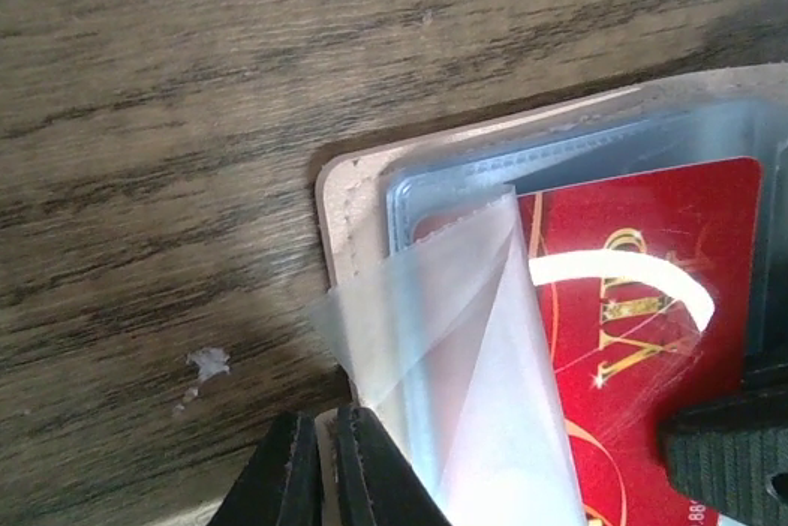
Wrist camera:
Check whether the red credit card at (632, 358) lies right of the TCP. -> Yes
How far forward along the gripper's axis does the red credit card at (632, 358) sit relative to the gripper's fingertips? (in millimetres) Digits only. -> 15
